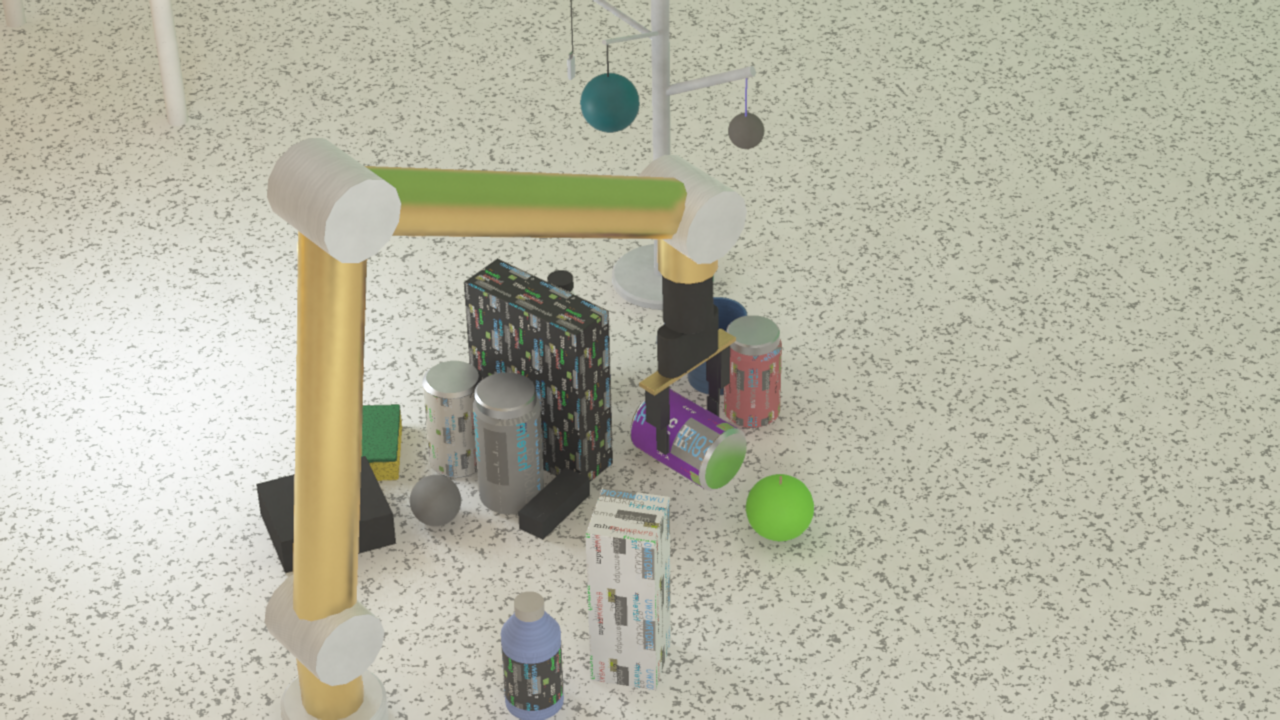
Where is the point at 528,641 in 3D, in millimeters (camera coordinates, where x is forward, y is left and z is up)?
(2501, 110, -277)

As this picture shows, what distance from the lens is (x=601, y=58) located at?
3562 mm

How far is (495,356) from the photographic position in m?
2.816

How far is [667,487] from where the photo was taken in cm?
284.0

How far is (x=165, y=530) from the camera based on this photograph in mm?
2795

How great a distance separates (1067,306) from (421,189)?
1107 mm

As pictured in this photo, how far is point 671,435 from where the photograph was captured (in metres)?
2.703

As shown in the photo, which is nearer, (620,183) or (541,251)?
(620,183)

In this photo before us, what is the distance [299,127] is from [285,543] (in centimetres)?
88.7

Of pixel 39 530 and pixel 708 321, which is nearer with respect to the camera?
pixel 708 321

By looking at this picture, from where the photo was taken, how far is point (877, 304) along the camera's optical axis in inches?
122.15

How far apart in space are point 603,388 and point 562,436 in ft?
0.238

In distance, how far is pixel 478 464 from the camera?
278.4 cm

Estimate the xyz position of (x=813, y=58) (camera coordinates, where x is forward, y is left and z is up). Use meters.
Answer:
(3.555, -0.243, 0.422)

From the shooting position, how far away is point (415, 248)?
3208mm

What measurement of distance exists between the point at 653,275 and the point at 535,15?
0.676 meters

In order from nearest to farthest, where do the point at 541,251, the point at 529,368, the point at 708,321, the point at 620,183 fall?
the point at 620,183 → the point at 708,321 → the point at 529,368 → the point at 541,251
